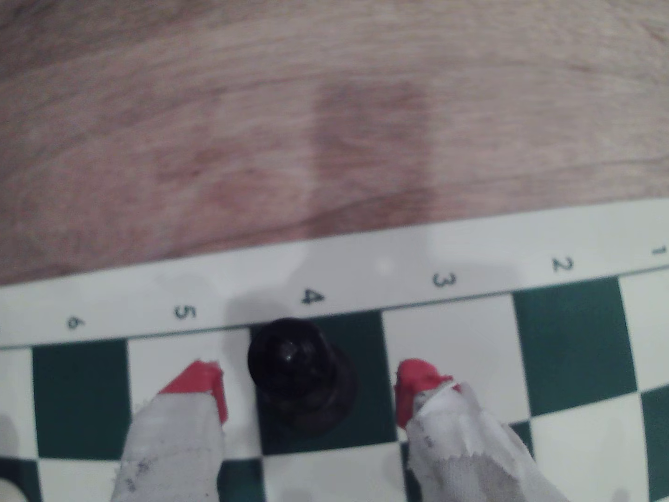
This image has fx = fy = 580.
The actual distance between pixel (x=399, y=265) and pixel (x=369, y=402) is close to 0.040 metres.
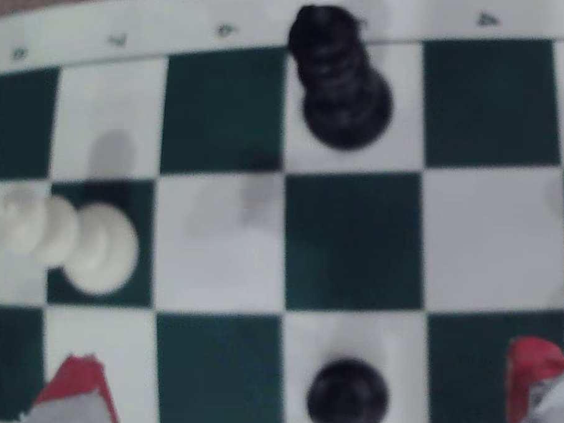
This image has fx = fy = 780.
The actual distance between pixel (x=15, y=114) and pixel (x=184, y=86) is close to 0.061 metres.
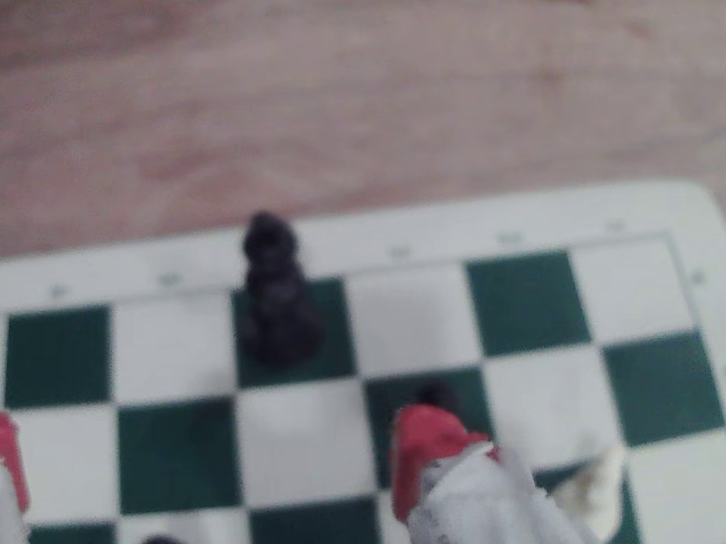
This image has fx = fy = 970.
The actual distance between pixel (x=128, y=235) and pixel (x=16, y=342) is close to 0.054 metres.
